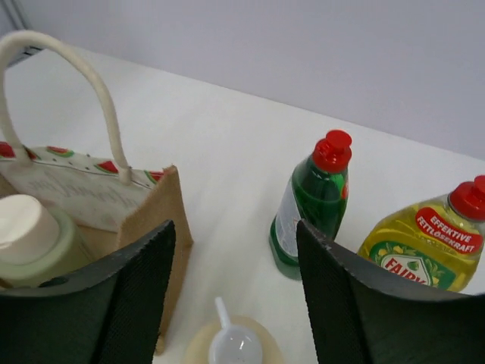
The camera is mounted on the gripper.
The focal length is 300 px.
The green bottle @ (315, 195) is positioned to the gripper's right.
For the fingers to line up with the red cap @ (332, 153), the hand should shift 75 mm to the right.
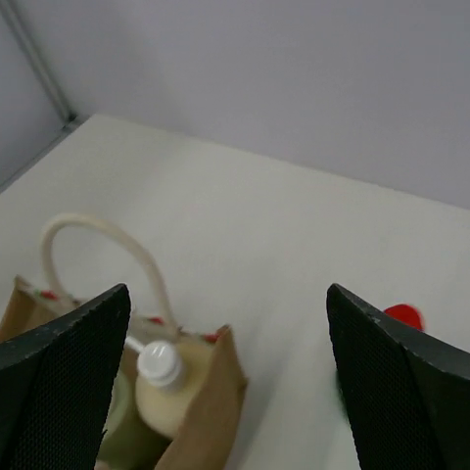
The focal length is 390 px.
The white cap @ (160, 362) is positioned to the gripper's left.
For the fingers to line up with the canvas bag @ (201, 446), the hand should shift 25 mm to the left.
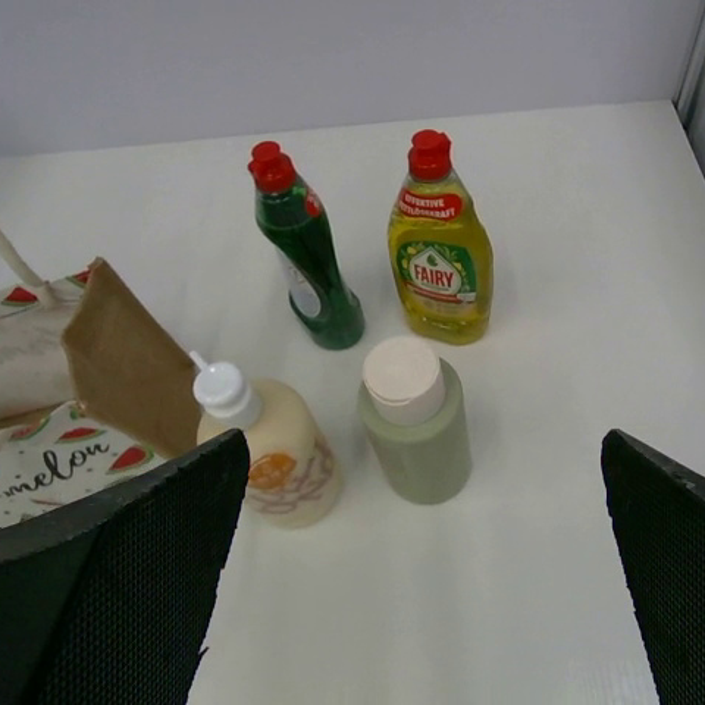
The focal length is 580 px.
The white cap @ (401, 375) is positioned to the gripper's left.
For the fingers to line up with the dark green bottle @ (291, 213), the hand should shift 100 mm to the left.
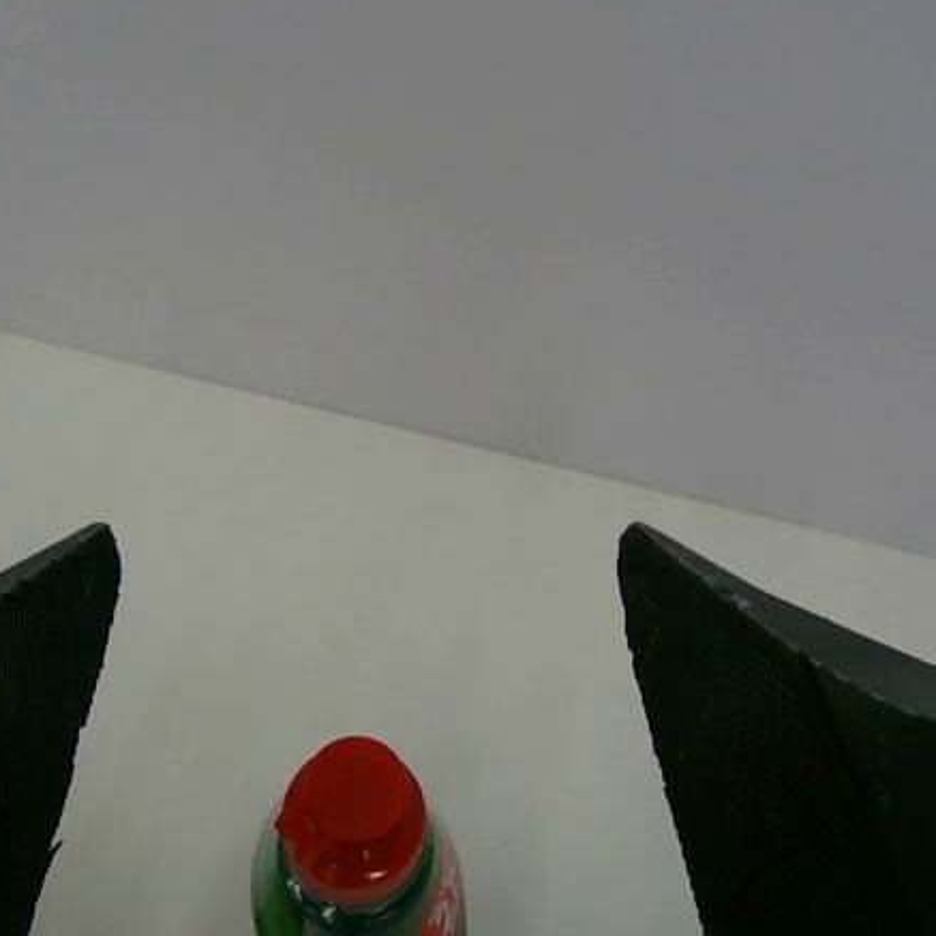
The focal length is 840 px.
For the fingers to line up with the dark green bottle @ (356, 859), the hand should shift 3 mm to the left.
